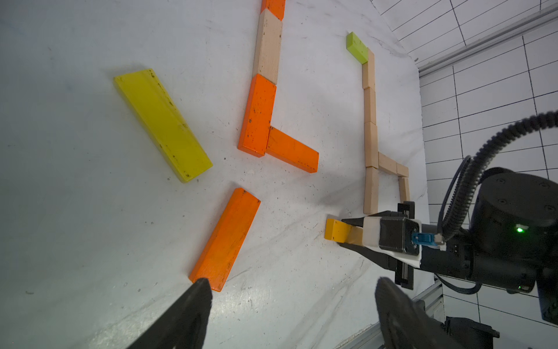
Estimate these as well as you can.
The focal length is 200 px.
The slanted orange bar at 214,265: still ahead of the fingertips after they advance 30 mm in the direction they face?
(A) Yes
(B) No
(A) Yes
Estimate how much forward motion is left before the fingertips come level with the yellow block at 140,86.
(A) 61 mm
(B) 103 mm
(B) 103 mm
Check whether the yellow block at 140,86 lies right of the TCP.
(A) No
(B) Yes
(A) No
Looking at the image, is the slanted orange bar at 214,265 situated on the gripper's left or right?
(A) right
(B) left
(B) left
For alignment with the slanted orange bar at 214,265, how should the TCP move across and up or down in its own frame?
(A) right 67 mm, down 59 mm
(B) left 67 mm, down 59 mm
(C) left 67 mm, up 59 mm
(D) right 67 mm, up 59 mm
(B) left 67 mm, down 59 mm
